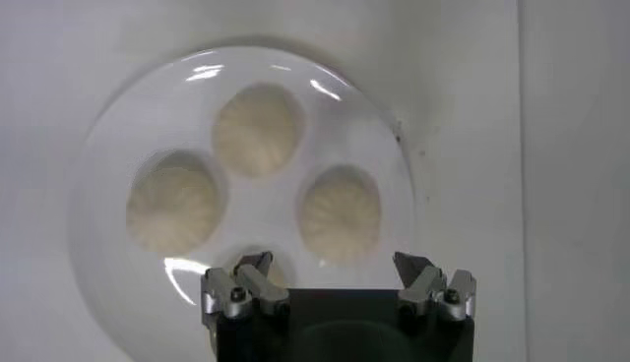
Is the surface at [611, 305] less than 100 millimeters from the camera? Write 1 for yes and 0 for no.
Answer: 0
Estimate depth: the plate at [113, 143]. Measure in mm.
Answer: 284 millimeters
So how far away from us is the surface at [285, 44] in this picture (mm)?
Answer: 319 millimeters
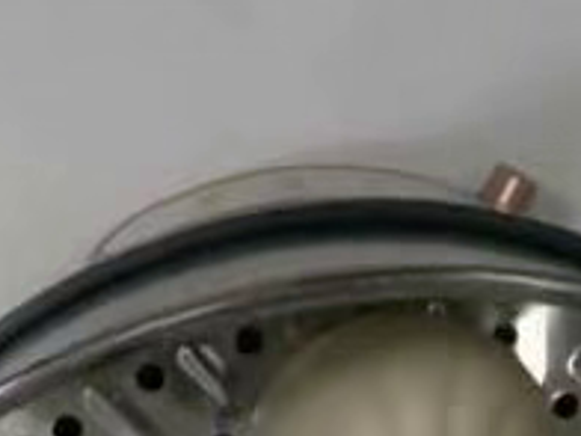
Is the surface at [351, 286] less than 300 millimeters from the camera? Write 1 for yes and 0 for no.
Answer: 1
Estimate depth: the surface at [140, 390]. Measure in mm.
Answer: 235 millimeters
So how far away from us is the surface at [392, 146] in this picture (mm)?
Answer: 373 millimeters
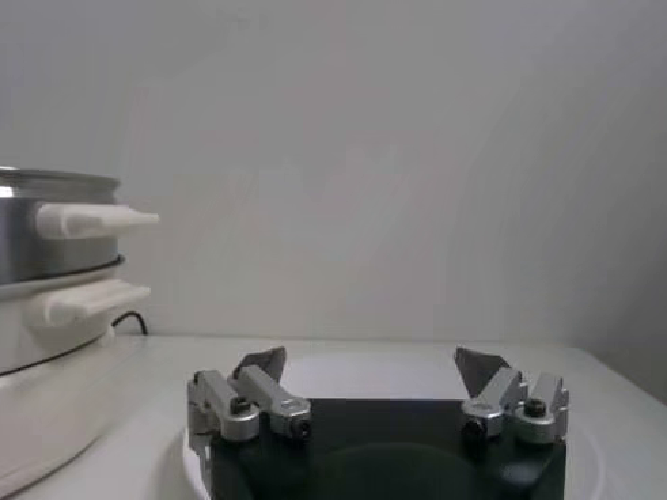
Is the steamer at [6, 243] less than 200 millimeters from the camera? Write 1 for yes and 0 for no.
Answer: 0
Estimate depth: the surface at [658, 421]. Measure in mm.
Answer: 407 millimeters
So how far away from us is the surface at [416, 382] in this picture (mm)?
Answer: 505 millimeters
